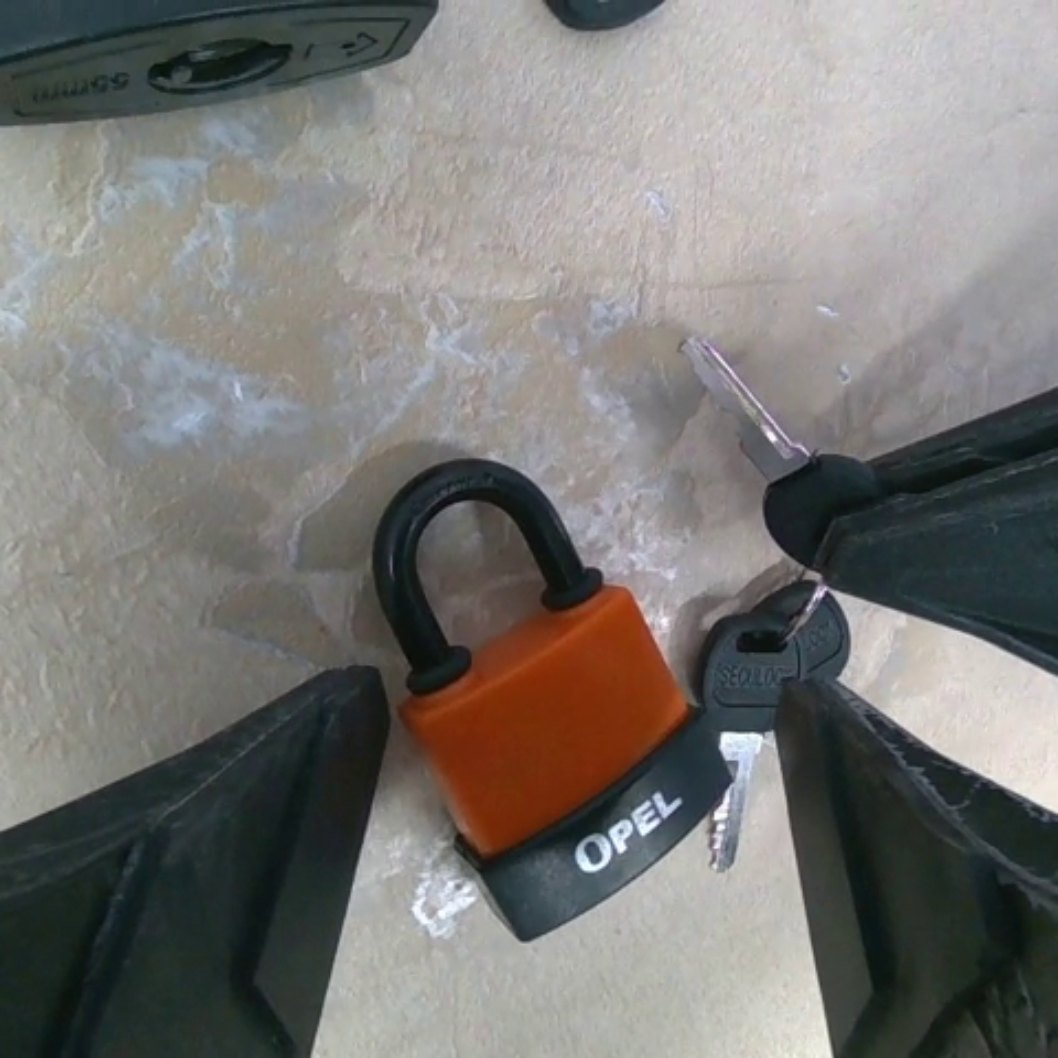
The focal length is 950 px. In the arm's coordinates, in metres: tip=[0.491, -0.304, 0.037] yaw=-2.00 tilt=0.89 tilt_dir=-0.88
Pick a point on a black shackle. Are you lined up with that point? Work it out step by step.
Black shackle: pixel (466, 479)
Spot straight below the gripper: (572, 687)
Gap right in the image: about -0.014 m
Gap up in the image: about 0.032 m
Image right, in the arm's axes = (cos(yaw), sin(yaw)) = (cos(-2.00), sin(-2.00)) = (-0.416, -0.909)
Image up, in the arm's axes = (-sin(yaw), cos(yaw)) = (0.909, -0.416)
Move = gap right * image right + gap up * image up = -0.014 * (-0.416, -0.909) + 0.032 * (0.909, -0.416) = (0.035, -0.001) m
Goal = tip + move = (0.491, -0.304) + (0.035, -0.001) = (0.526, -0.305) m
Distance to move = sqrt(0.035^2 + (-0.001)^2) = 0.035 m
Lined up (within 0.02 m)? 0.035 >= 0.02, so no
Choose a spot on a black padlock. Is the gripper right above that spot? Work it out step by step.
Black padlock: pixel (65, 60)
Spot straight below the gripper: (572, 687)
Gap right in the image: about -0.067 m
Gap up in the image: about 0.079 m
Image right, in the arm's axes = (cos(yaw), sin(yaw)) = (cos(-2.00), sin(-2.00)) = (-0.416, -0.909)
Image up, in the arm's axes = (-sin(yaw), cos(yaw)) = (0.909, -0.416)
Move = gap right * image right + gap up * image up = -0.067 * (-0.416, -0.909) + 0.079 * (0.909, -0.416) = (0.100, 0.028) m
Goal = tip + move = (0.491, -0.304) + (0.100, 0.028) = (0.591, -0.276) m
Distance to move = sqrt(0.100^2 + 0.028^2) = 0.104 m
Lined up (within 0.02 m)? 0.104 >= 0.02, so no
